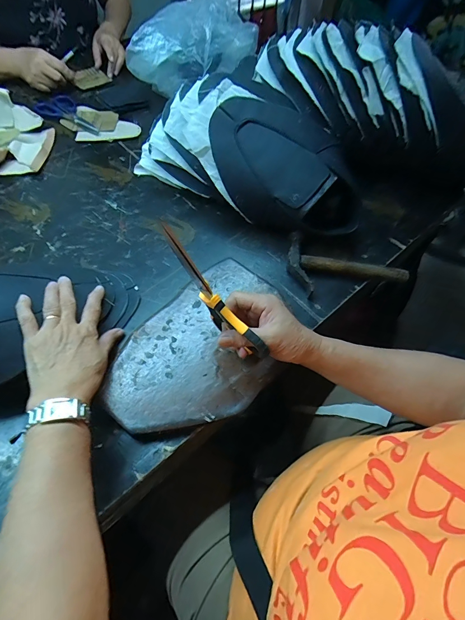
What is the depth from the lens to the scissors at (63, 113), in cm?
69.4
